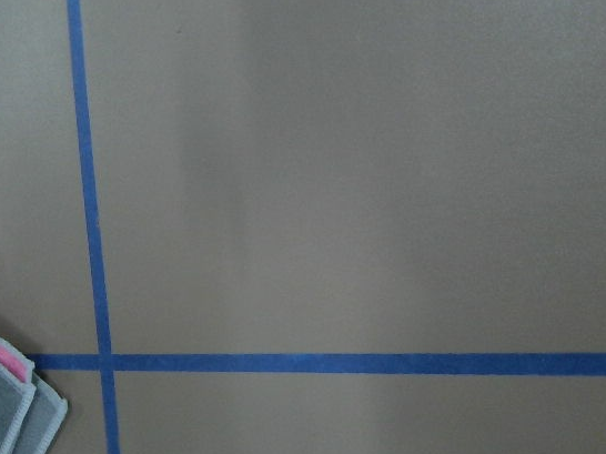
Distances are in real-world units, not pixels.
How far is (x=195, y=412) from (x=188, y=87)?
18.4 centimetres

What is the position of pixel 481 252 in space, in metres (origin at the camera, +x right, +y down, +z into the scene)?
(0.082, 0.012, 0.234)

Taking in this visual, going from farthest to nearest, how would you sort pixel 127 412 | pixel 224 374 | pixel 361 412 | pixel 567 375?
pixel 127 412 → pixel 224 374 → pixel 361 412 → pixel 567 375

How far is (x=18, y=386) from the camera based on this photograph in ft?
1.081

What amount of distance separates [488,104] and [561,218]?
5.9 cm

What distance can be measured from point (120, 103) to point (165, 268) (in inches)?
4.03

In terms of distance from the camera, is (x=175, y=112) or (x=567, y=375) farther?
(x=175, y=112)

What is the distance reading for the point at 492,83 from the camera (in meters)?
0.230

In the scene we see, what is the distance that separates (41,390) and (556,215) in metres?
0.316

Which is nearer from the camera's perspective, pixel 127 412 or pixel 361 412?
pixel 361 412

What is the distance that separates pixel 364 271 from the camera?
0.254 meters

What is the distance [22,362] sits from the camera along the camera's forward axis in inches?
13.08

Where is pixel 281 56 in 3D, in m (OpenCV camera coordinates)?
(-0.011, -0.090, 0.267)

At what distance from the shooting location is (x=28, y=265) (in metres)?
0.335

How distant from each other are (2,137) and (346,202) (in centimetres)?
24.2

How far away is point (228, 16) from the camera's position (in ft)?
0.911

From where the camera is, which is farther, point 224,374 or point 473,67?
point 224,374

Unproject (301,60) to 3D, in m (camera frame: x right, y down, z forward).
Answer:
(-0.001, -0.086, 0.263)

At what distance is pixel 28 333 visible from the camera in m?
0.336

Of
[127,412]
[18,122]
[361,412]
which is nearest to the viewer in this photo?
[361,412]

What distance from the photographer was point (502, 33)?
0.228 meters

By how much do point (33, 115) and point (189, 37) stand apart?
0.123 meters

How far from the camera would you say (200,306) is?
288mm
